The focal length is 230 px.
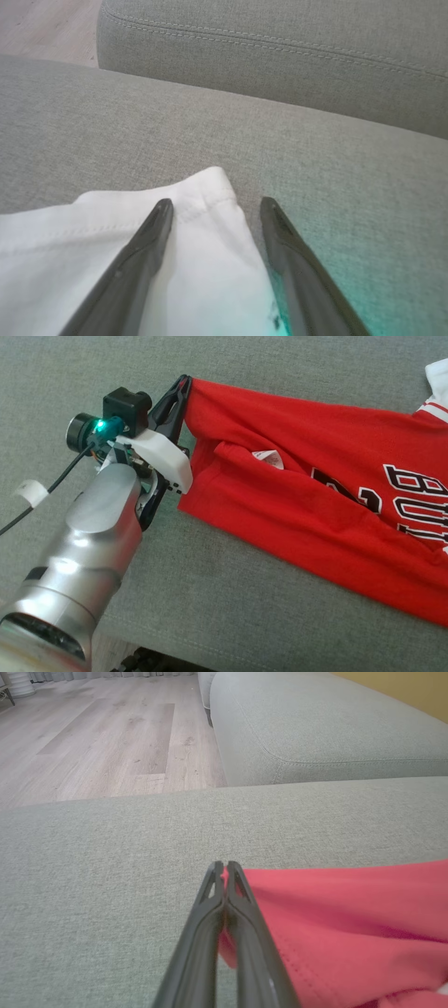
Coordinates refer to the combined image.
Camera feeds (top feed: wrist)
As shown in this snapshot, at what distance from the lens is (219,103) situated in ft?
0.49

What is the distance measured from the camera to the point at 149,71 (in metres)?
0.27

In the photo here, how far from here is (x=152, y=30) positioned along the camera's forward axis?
0.25m

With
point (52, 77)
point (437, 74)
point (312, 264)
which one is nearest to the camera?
point (312, 264)

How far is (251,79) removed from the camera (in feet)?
0.81

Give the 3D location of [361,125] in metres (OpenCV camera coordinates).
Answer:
(0.081, -0.025, 0.141)

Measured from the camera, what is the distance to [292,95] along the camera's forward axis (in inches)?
9.68

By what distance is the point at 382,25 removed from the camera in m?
0.21

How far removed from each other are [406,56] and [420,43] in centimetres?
1.7

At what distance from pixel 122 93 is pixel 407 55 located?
0.789 ft

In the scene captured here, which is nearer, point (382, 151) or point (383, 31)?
point (382, 151)

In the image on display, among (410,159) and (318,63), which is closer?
(410,159)

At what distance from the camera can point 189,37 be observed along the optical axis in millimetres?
241

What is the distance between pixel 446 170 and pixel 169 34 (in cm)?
25.4

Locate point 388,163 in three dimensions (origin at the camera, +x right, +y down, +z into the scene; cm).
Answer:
(8.5, -0.2, 12.2)

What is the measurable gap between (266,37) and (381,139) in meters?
0.15

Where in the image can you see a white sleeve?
(30, 261)

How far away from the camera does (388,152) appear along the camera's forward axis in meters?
0.13
